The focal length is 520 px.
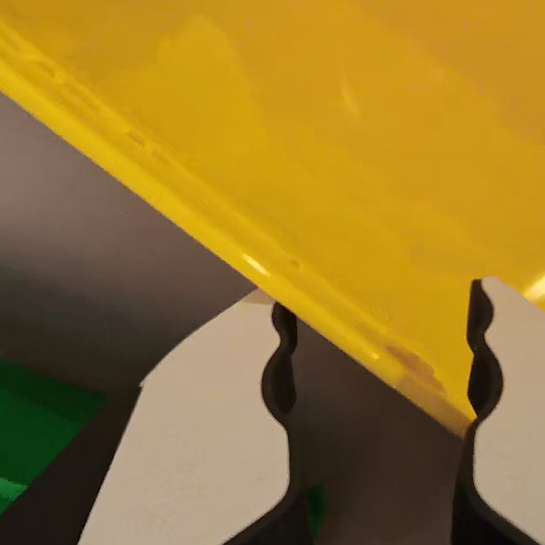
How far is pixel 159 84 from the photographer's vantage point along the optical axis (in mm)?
212

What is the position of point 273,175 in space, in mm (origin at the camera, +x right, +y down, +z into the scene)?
(4, -37, 213)

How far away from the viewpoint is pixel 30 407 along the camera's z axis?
0.192 meters

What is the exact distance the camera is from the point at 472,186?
213 mm

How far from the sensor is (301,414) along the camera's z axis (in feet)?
0.735

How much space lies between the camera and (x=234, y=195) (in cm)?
21.4

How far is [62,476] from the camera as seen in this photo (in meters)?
0.080

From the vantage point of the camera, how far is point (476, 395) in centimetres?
9.5

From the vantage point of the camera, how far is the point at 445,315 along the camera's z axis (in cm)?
21.6

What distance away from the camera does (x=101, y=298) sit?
22.1 cm
